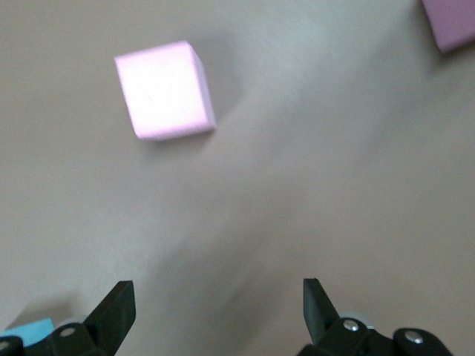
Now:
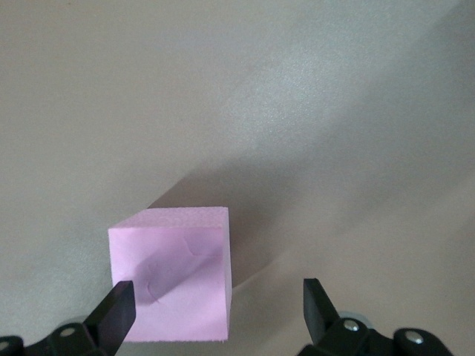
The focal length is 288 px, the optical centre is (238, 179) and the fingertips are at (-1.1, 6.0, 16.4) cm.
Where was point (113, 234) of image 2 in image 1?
[121, 63]
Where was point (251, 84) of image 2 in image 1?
out of view
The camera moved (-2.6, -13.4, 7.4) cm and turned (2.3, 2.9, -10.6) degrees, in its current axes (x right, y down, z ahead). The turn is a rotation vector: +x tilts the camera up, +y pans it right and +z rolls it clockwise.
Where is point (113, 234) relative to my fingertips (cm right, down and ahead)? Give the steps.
In image 1: (121, 63)
Lens distortion: small
Without the rotation = (121, 63) rotated by (-2.3, -2.9, 10.6) degrees = (128, 53)
Disparity in y = 53 - 234 = -181 px
Pixels from centre = 53 - 179 = -126 px
Depth = (focal length * move down - pixels from centre * move ahead) / disparity = (288 * (-13.4) - (-126) * 7.4) / (-181) = (-3859.2 - (-932.4)) / (-181) = -2926.8 / (-181) = 16.2 cm
Right of the camera = (x - centre x) * depth / focal length = (113 - 238) * 16.2 / 288 = -7.0 cm
Down from the camera = (y - centre y) * depth / focal length = (234 - 179) * 16.2 / 288 = 3.1 cm
From the fingertips = (right, down, depth) - fingertips = (-7.0, 3.1, 16.2) - (-1.1, 6.0, 16.4) = (-5.9, -2.9, -0.2) cm
Between the fingers? no
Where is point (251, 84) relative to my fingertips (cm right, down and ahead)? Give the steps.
In image 1: out of view, so can't triangulate
Estimated depth: about 20.0 cm
Right of the camera = (x - centre x) * depth / focal length = (251 - 238) * 20.0 / 288 = 0.9 cm
Down from the camera = (y - centre y) * depth / focal length = (84 - 179) * 20.0 / 288 = -6.6 cm
From the fingertips = (right, down, depth) - fingertips = (0.9, -6.6, 20.0) - (-1.1, 6.0, 16.4) = (2.0, -12.6, 3.6) cm
Between the fingers? no
